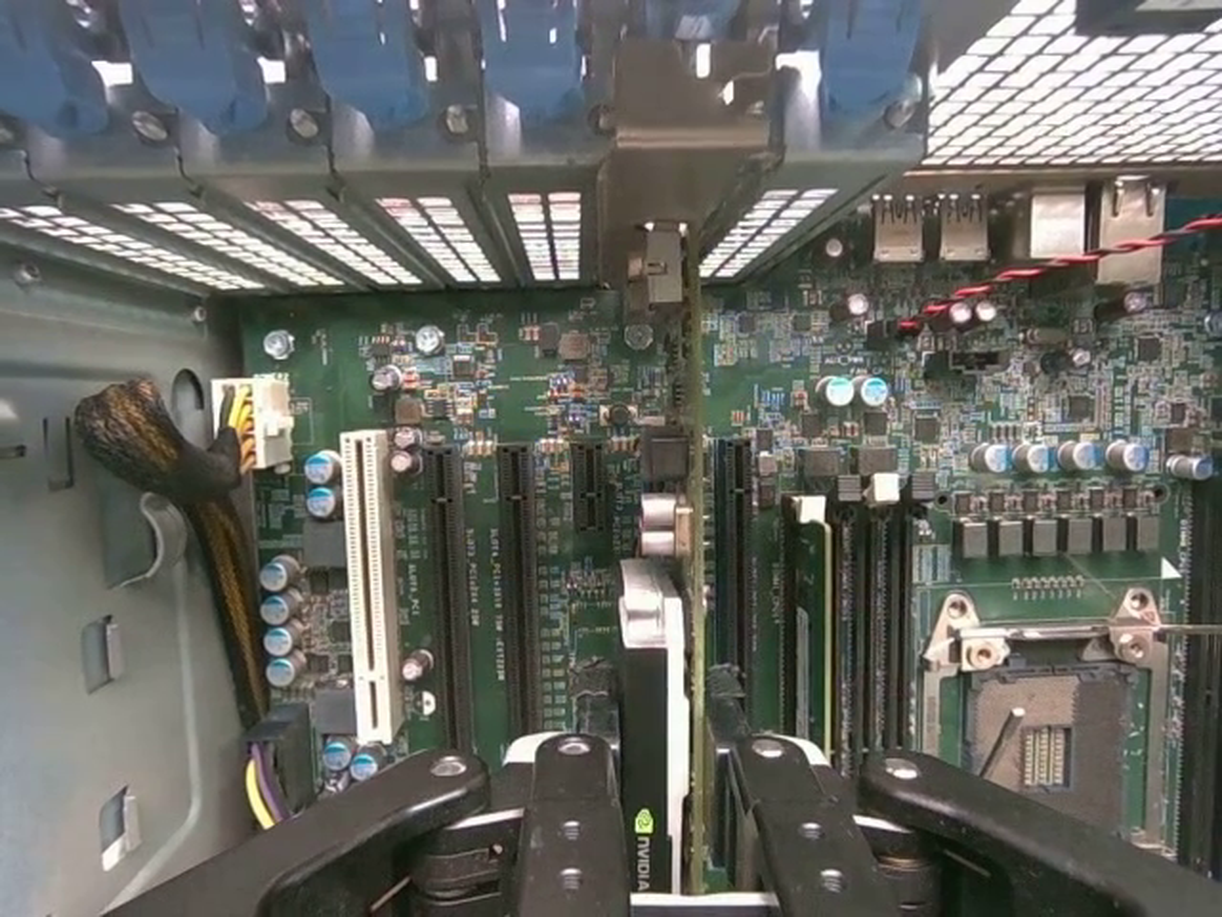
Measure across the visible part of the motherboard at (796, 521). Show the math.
Physical size: about 27.9 cm
Edge pixels: (254, 485), (1197, 549)
Apparent size = sqrt((1197 - 254)^2 + (549 - 485)^2) = 945 px
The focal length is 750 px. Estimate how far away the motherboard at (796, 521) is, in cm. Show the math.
Distance = focal length * physical size / apparent size = 750 * 27.9 / 945 = 22.1 cm
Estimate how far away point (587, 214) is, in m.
0.131
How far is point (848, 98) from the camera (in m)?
0.097
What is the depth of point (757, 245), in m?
0.163
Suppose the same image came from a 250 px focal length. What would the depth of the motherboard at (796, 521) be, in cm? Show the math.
Distance = focal length * physical size / apparent size = 250 * 27.9 / 945 = 7.4 cm
